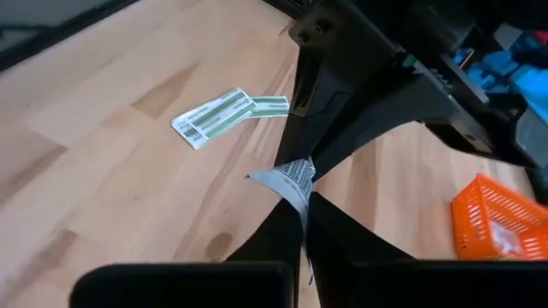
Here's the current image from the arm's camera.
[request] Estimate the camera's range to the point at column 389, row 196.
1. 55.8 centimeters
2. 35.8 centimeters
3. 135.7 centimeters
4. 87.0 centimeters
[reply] 2
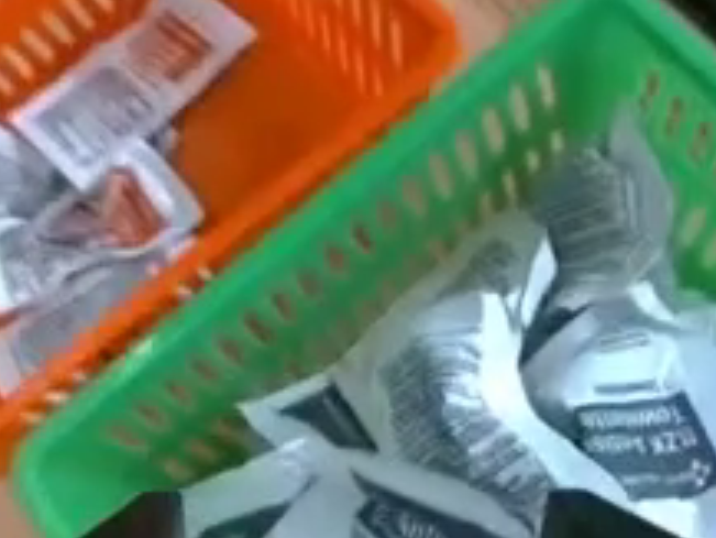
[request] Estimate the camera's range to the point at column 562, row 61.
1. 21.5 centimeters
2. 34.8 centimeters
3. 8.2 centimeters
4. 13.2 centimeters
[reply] 1
